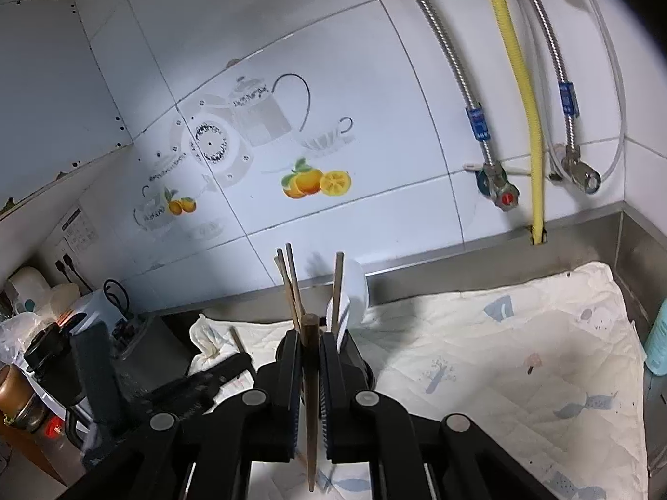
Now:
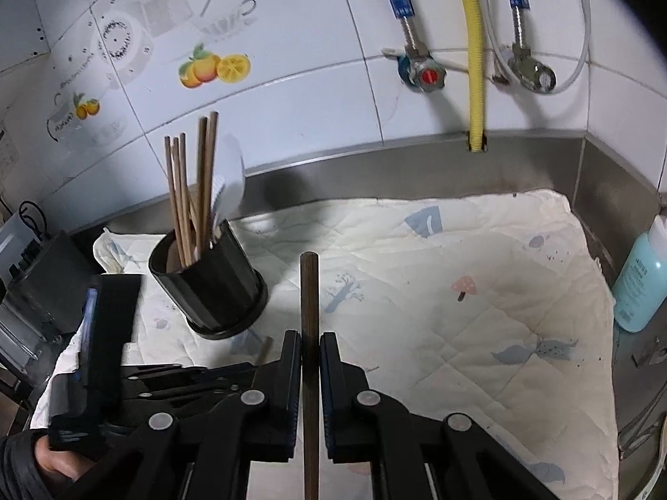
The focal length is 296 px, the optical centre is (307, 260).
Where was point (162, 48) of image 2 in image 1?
[262, 158]
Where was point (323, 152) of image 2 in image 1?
[416, 257]
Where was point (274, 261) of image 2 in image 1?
[376, 350]
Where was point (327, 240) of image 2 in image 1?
[421, 329]
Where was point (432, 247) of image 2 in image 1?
[505, 330]
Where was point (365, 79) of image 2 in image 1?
[449, 191]
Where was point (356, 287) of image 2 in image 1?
[449, 370]
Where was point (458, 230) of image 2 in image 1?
[526, 311]
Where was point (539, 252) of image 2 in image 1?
[588, 324]
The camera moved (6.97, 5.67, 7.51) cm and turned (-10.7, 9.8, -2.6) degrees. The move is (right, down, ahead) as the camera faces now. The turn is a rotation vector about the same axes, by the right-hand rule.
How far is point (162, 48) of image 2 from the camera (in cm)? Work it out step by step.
In image 1: (262, 158)
Lens distortion: too large to triangulate
Estimated depth ~ 28.1 cm
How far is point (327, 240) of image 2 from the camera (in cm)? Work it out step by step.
In image 1: (421, 329)
Lens distortion: too large to triangulate
Estimated depth ~ 39.3 cm
